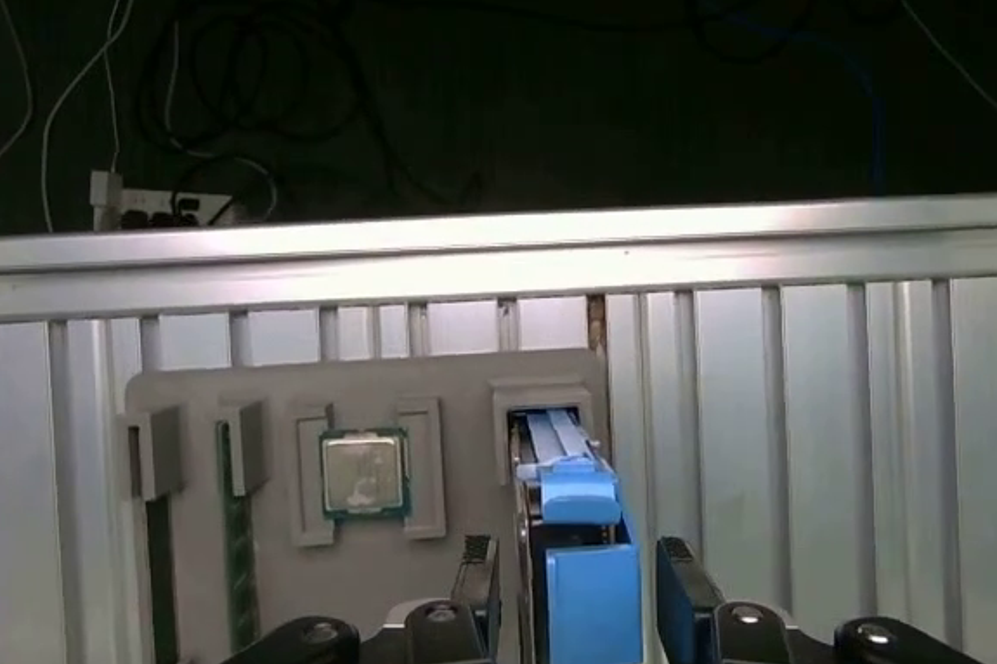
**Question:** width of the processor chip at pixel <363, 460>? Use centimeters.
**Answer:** 3.4 cm

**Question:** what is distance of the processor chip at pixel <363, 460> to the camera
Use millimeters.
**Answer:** 284 mm

